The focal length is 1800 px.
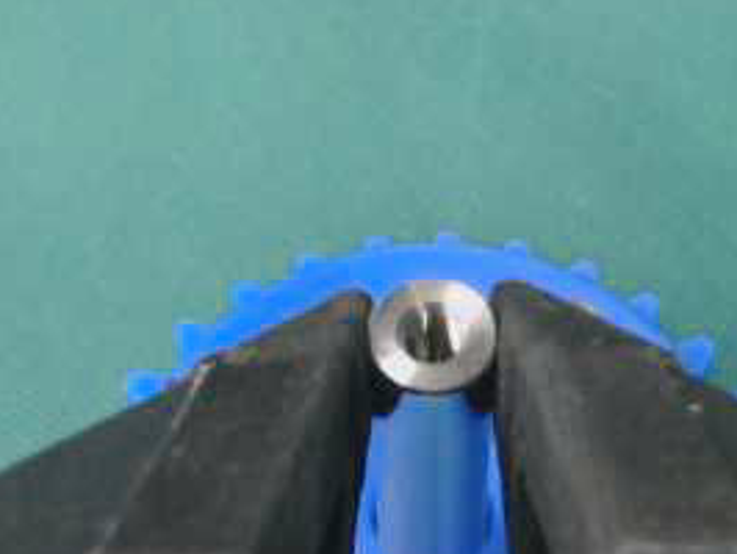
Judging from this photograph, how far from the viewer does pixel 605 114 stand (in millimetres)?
264

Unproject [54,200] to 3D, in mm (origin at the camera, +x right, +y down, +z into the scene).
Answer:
(-46, -11, 263)

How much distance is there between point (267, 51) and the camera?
273 millimetres

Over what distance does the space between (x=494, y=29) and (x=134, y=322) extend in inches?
2.79

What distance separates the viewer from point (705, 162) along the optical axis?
0.849 feet

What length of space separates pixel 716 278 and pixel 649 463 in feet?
0.517

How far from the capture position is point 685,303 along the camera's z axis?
247 mm

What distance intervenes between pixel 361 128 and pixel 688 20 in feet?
0.172

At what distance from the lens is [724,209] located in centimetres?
25.5

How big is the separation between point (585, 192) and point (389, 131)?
31 millimetres

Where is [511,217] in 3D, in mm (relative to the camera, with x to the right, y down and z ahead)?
(20, -8, 255)

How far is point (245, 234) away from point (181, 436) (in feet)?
0.506

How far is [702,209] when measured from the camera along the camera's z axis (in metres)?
0.255

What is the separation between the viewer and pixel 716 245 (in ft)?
0.828

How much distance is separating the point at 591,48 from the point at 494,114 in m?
0.019

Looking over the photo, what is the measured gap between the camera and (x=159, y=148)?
0.266m

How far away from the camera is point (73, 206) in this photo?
0.263m

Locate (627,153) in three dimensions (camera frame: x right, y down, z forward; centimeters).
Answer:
(3.8, -1.8, 26.0)
